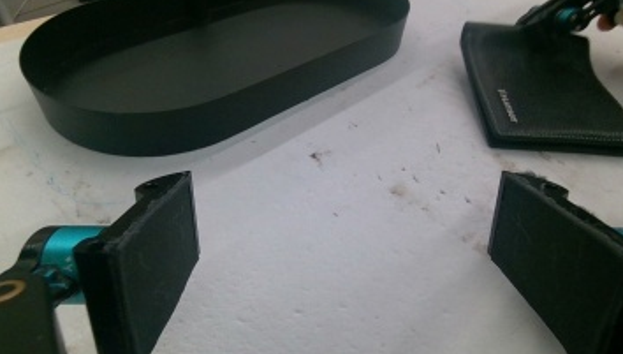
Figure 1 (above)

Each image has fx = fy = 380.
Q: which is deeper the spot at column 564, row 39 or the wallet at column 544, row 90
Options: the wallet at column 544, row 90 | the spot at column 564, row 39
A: the spot at column 564, row 39
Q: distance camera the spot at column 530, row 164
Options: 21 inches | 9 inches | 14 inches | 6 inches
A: 9 inches
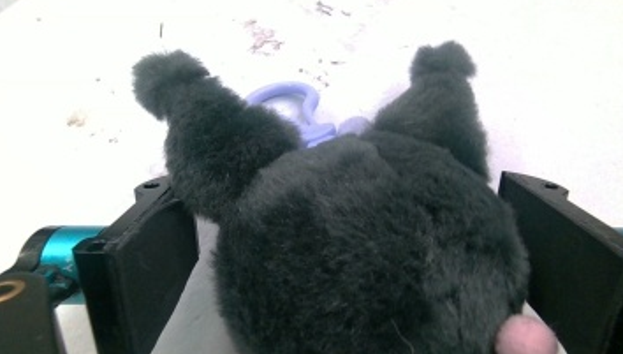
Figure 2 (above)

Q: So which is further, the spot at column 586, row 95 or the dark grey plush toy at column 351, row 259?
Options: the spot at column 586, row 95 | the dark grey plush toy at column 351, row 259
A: the spot at column 586, row 95
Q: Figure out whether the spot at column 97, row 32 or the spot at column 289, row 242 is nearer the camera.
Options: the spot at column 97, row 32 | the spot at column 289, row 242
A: the spot at column 289, row 242
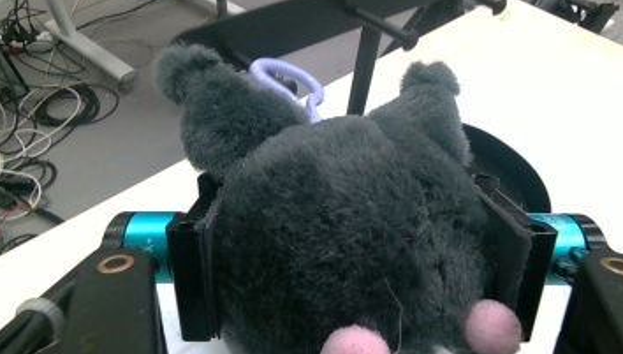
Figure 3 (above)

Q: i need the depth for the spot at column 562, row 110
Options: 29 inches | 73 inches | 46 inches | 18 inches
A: 18 inches
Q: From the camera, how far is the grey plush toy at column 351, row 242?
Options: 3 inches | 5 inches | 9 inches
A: 3 inches
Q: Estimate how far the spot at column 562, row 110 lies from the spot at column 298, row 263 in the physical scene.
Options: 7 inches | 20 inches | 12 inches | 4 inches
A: 20 inches
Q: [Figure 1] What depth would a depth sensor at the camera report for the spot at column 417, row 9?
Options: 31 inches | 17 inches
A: 17 inches
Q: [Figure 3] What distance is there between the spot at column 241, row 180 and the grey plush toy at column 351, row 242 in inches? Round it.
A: 1 inch.
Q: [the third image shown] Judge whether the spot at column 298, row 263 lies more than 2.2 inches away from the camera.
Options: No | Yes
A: Yes
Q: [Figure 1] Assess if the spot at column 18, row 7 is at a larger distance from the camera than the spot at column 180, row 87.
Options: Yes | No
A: Yes
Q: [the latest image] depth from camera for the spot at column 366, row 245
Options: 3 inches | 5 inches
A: 3 inches
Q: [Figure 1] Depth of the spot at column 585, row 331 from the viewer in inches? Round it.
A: 3 inches.
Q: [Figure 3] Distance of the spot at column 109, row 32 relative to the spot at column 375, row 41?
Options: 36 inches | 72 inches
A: 72 inches
